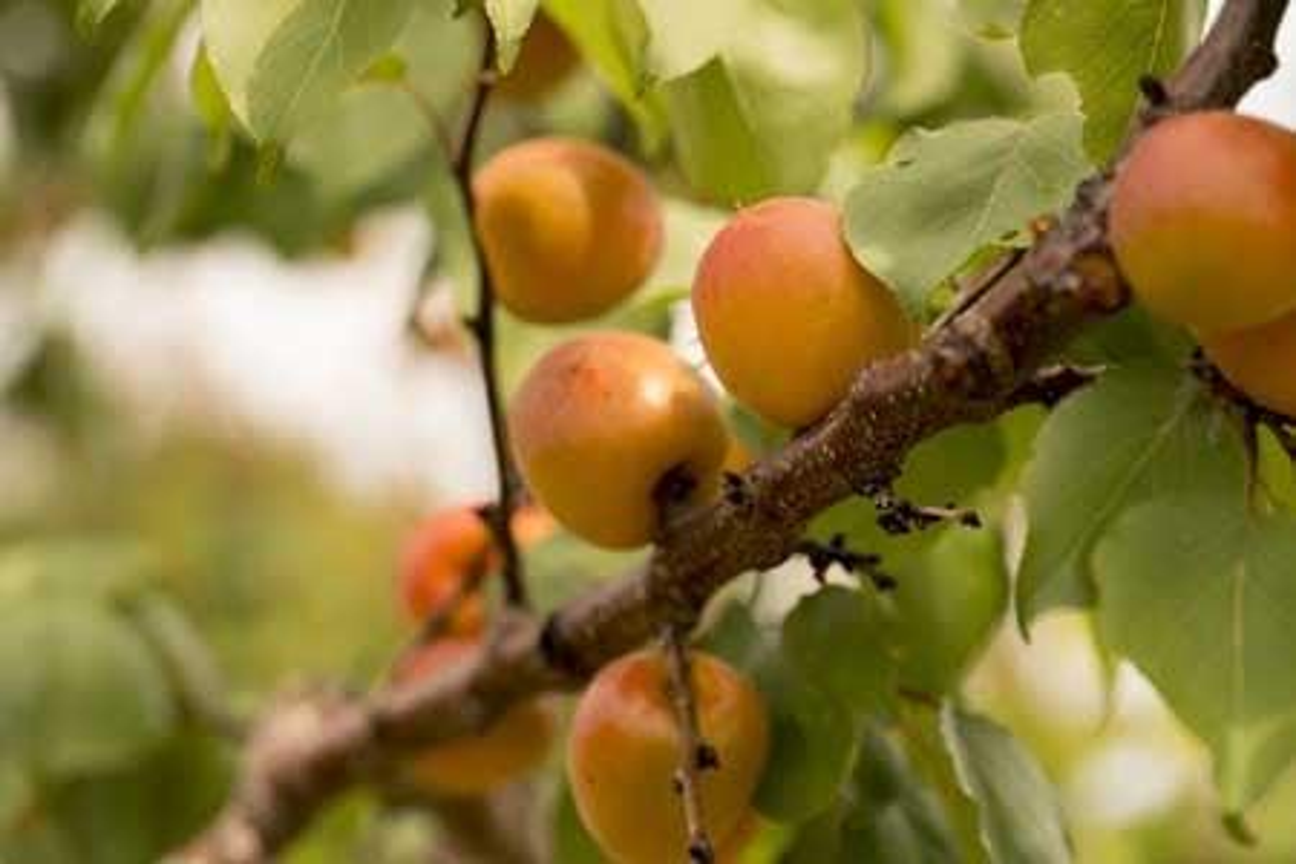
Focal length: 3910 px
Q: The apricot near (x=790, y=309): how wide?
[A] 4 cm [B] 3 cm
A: A
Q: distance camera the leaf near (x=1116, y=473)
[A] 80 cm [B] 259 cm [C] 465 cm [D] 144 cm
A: A
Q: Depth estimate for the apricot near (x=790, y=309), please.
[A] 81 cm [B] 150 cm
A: A
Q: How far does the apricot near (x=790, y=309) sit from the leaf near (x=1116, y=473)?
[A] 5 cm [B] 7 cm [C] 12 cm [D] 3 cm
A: B
